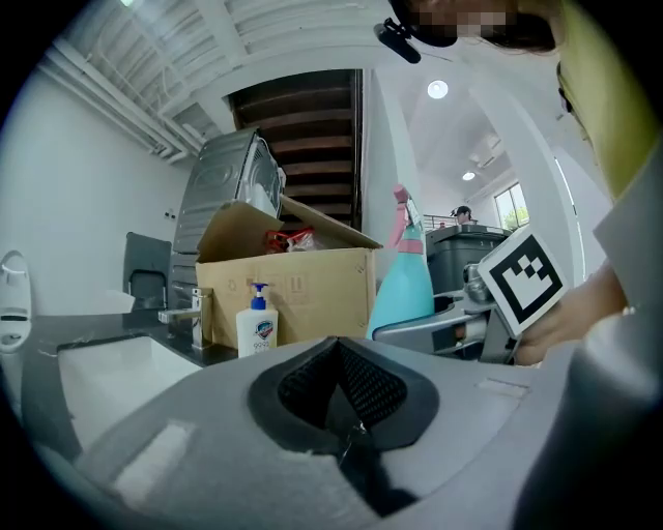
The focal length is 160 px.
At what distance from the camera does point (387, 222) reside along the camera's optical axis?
0.772 m

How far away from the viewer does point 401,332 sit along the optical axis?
0.433 feet

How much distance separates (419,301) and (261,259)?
1.065 ft

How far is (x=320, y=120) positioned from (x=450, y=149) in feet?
16.012

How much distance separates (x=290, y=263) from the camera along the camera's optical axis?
1.094 ft

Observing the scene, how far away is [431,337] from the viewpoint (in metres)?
0.119

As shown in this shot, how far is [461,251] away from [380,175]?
2.171 feet

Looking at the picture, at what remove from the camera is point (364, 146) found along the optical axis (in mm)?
1535

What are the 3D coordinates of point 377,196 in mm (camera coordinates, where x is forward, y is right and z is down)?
(1018, 312, -468)

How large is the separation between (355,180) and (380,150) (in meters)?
0.797

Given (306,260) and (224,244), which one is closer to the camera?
(306,260)

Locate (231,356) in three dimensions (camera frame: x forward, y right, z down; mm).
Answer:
(323, -258, 239)

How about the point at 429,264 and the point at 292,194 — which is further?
the point at 292,194

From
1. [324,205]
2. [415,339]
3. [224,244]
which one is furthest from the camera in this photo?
[324,205]

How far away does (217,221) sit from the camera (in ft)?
1.268

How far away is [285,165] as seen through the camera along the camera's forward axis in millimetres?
1589

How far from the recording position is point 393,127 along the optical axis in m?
0.616

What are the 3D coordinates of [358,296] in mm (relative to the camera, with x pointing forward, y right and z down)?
(321, 55, 70)

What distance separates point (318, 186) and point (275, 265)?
5.563ft

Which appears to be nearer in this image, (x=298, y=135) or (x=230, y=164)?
(x=230, y=164)

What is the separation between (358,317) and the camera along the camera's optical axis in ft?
1.062

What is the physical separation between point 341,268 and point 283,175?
1.253 metres

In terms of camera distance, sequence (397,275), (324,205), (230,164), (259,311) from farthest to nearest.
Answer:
1. (324,205)
2. (230,164)
3. (259,311)
4. (397,275)
